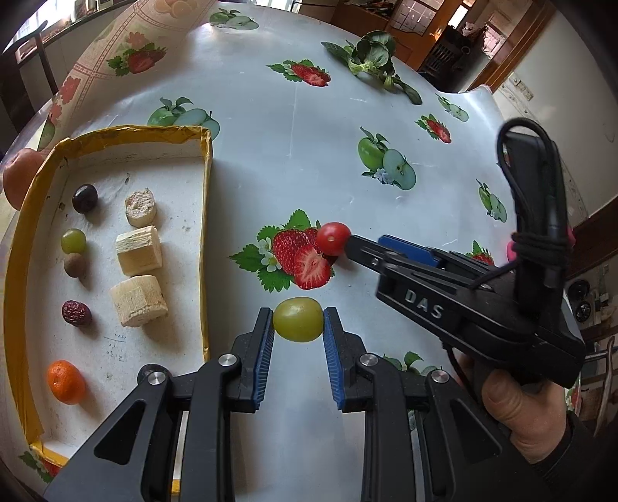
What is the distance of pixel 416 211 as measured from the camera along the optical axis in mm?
261

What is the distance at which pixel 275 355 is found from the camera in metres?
0.167

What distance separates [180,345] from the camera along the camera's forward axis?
5.90 inches

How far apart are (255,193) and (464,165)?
1.224 feet

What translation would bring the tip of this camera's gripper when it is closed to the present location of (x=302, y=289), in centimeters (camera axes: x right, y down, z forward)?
(0.4, -0.5, 6.3)

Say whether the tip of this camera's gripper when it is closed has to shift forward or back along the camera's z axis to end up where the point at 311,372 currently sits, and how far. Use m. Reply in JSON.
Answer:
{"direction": "forward", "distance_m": 0.037}

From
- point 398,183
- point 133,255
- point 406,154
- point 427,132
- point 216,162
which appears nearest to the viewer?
point 133,255

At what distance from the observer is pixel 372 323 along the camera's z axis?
7.64 inches

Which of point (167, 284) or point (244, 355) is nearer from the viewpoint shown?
point (244, 355)

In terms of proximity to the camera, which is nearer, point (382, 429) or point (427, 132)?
point (382, 429)

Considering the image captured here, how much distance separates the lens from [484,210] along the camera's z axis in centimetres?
30.5

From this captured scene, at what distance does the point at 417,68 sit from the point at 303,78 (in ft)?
7.305

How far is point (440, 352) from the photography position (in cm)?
19.3

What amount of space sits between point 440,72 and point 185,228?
3.261m

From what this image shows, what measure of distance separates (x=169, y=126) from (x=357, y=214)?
0.679 feet

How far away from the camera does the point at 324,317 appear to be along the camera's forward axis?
118 mm

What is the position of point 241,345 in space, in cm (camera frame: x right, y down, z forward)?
(-2.4, 3.9, 9.5)

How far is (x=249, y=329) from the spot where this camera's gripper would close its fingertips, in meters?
0.058

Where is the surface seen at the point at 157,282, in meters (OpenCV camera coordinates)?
(-0.100, 0.020, 0.149)

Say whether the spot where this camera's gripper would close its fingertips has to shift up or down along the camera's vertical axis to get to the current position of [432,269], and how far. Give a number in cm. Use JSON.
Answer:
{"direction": "up", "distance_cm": 2.6}

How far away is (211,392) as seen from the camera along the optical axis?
6.3 centimetres

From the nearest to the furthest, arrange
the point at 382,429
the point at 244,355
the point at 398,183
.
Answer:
the point at 382,429, the point at 244,355, the point at 398,183

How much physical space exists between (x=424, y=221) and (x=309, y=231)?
5.93 inches

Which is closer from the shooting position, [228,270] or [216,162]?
[228,270]

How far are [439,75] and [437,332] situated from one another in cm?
326.5

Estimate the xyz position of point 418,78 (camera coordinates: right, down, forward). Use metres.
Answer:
(0.280, -0.401, 0.383)

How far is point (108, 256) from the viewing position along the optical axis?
0.157 metres
